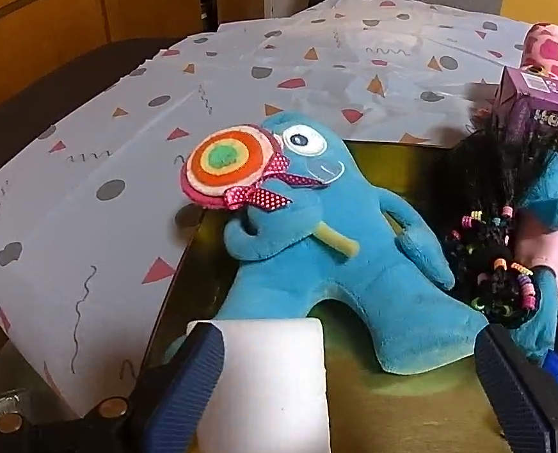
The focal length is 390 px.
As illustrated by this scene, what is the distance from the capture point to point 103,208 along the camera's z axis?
1.104ft

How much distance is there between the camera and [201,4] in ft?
3.59

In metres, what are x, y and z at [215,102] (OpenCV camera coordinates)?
(-0.081, -0.151, 0.464)

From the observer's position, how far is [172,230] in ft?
1.02

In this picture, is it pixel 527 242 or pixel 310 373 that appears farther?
pixel 527 242

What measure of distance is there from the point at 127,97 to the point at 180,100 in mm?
100

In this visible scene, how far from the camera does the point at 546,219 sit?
0.657ft

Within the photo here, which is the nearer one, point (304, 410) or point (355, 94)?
point (304, 410)

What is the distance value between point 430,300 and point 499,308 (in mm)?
38

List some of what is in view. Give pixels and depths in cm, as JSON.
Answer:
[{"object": "desk", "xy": [108, 183], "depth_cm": 36.4}, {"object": "white block", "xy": [268, 421], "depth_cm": 14.6}]

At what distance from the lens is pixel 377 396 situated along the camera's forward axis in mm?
196

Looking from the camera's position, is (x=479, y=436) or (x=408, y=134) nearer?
(x=479, y=436)

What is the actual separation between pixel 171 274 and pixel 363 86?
324 mm

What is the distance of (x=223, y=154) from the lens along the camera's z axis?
22.1cm

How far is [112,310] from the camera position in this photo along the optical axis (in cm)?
25.5

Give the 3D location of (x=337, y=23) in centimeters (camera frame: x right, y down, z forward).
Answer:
(9.5, -36.9, 64.1)

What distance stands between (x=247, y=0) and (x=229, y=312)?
1.38 m

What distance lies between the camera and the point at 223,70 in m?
0.53
